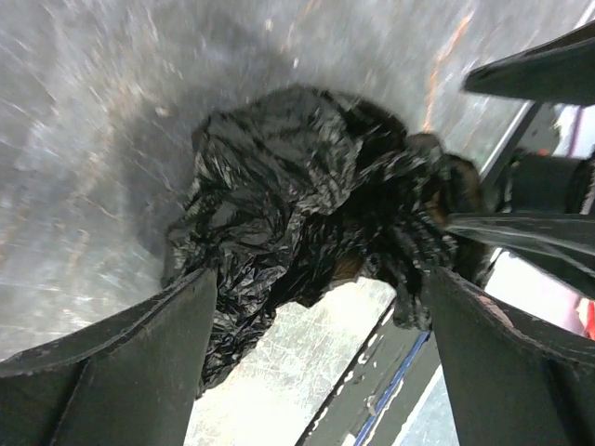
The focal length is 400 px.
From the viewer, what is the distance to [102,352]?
0.077 m

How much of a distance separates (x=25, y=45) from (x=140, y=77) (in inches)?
1.59

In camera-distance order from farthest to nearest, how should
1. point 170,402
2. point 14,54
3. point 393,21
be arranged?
point 393,21, point 14,54, point 170,402

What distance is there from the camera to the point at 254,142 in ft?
0.503

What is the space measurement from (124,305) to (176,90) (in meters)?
0.104

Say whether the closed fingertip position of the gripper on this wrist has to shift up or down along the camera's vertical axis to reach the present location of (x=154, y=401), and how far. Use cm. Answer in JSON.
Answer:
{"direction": "down", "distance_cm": 2.3}

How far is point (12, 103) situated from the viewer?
0.155 metres

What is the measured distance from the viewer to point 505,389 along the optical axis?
0.267 feet

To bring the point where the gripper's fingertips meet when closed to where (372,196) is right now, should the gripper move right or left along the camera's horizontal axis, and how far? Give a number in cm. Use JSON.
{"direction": "right", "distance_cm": 2.7}

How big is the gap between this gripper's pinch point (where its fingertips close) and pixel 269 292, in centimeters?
4.2

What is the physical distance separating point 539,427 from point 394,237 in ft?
0.441

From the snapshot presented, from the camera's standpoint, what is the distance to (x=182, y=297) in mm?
115

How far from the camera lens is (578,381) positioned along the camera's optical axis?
0.057 m

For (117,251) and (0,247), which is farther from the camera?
(117,251)

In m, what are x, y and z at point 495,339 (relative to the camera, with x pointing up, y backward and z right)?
(-0.026, -0.086, 0.044)

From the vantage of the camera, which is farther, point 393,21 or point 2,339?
point 393,21

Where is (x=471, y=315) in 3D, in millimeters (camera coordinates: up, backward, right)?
(-24, -100, 45)

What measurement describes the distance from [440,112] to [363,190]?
159 millimetres

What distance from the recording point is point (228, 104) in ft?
0.669

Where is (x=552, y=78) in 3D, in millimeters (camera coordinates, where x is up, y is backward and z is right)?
(65, -171, 114)

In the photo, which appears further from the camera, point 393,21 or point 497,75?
point 393,21

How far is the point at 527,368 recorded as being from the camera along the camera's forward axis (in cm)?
7.2

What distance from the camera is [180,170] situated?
19.8cm

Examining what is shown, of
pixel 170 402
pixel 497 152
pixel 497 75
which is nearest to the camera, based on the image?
pixel 170 402

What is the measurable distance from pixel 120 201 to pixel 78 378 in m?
0.130

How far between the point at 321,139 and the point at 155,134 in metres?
0.082

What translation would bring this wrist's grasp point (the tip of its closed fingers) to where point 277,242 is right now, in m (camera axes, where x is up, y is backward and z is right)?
(0.011, -0.011, -0.016)
